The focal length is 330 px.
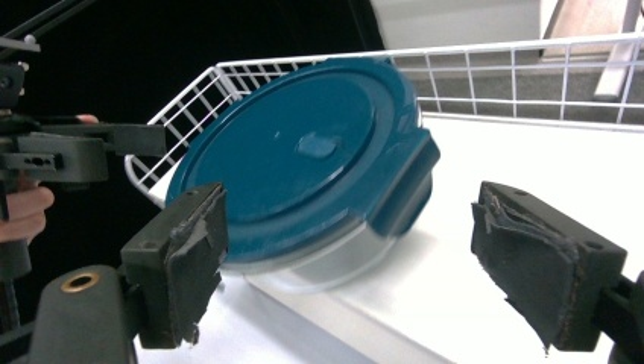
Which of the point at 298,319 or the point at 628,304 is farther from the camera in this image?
the point at 298,319

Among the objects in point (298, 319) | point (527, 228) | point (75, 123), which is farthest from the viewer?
point (298, 319)

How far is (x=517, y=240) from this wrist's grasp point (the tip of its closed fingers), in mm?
52

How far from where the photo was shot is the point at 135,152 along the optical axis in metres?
0.26

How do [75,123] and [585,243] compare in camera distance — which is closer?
[585,243]

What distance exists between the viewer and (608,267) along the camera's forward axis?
6.2 cm

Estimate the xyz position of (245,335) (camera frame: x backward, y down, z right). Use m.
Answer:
(-0.421, 0.198, -0.098)

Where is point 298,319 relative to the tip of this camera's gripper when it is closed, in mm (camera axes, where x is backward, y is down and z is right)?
(-294, 163, -37)

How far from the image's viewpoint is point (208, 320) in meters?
0.46

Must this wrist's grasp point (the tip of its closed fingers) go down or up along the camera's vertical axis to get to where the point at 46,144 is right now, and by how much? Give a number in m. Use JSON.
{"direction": "up", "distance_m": 0.026}

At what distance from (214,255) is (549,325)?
0.08 m

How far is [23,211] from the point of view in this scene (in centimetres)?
23.7

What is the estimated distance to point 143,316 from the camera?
0.07m

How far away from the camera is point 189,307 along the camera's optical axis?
73 millimetres

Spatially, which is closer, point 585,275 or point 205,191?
point 585,275

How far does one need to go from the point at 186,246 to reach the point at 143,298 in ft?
0.04

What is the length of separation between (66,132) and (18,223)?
76 mm

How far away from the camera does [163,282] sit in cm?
6.5

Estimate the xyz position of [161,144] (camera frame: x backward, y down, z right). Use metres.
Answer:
(-0.256, -0.029, -0.124)

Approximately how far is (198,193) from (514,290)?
0.08 meters

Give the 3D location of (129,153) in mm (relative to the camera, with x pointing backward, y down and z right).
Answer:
(-256, -22, -149)

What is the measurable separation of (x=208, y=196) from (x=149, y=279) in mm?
27

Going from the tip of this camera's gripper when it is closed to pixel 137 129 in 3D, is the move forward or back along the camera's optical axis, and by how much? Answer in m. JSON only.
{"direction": "forward", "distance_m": 0.138}

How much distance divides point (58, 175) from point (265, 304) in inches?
12.51

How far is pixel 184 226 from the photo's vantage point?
0.239 ft

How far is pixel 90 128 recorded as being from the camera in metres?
0.24

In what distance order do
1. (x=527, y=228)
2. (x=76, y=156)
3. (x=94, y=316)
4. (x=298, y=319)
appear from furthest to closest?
(x=298, y=319) > (x=76, y=156) > (x=527, y=228) > (x=94, y=316)
